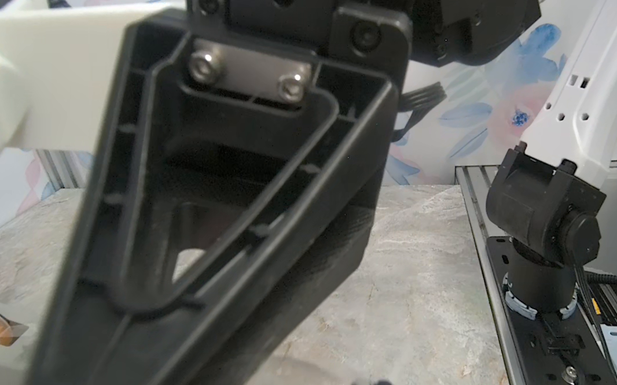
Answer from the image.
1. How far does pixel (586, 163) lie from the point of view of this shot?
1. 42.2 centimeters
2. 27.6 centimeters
2
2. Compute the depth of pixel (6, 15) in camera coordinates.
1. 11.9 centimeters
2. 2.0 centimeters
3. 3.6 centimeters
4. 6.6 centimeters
1
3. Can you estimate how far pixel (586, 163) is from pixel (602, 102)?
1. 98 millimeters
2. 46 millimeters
2
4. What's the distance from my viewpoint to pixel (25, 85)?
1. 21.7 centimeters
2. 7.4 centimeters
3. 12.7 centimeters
3
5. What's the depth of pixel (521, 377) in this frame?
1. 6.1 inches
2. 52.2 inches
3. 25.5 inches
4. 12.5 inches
4
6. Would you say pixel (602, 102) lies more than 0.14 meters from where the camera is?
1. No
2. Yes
2
